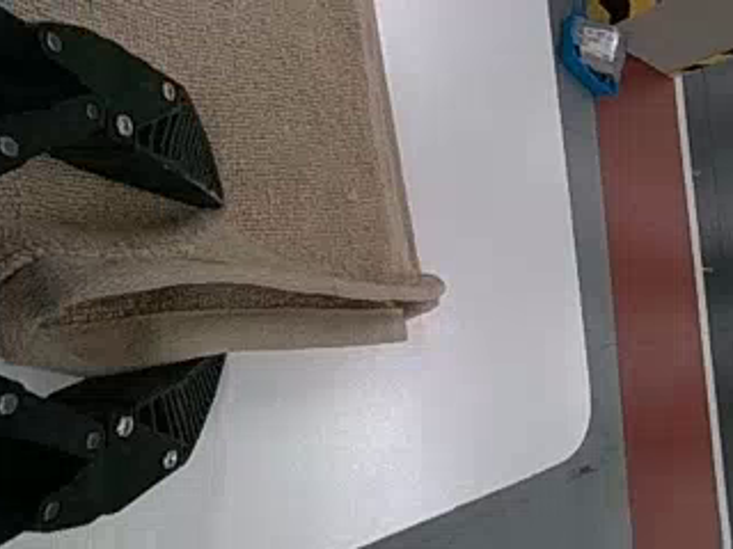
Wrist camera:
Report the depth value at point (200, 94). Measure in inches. 7.8 in
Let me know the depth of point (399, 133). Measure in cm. 27.4 cm
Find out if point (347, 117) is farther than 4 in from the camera yes
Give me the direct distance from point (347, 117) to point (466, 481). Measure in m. 0.205 m
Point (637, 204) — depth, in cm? 209.5 cm
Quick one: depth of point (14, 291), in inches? 6.0 in
